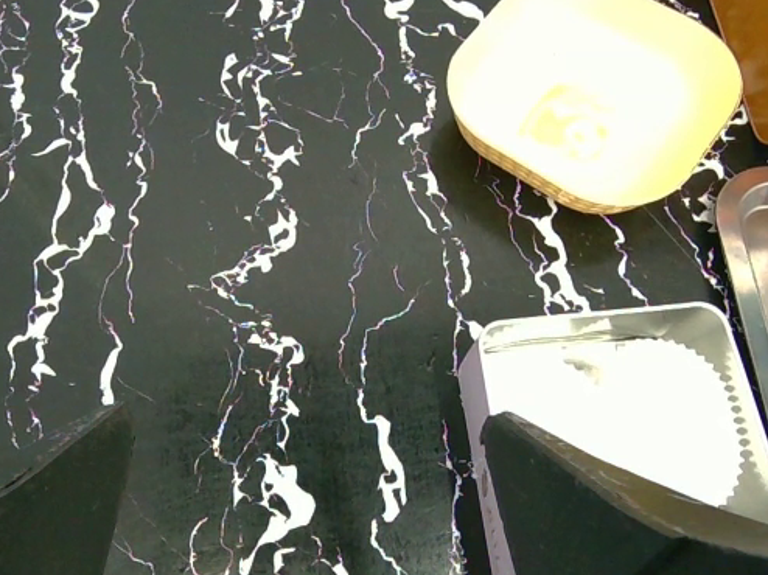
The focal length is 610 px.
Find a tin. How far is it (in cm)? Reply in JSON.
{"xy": [488, 375], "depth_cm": 26.4}
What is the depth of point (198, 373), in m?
0.321
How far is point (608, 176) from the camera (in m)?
0.351
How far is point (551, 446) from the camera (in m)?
0.111
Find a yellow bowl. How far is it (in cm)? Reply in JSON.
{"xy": [597, 86], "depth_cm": 36.9}
